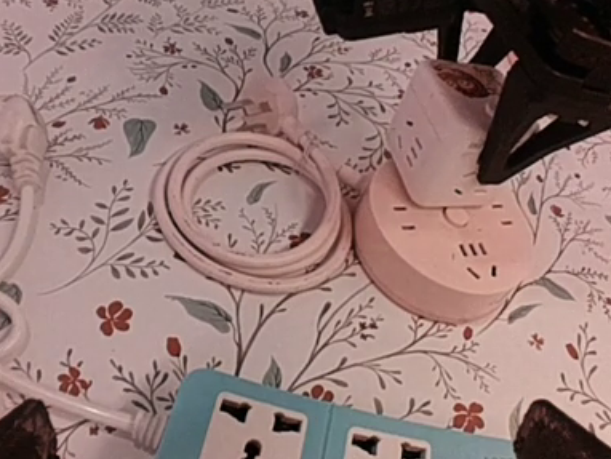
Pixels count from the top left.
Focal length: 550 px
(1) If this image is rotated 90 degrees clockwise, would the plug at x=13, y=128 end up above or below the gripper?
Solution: above
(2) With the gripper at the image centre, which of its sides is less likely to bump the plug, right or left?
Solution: right
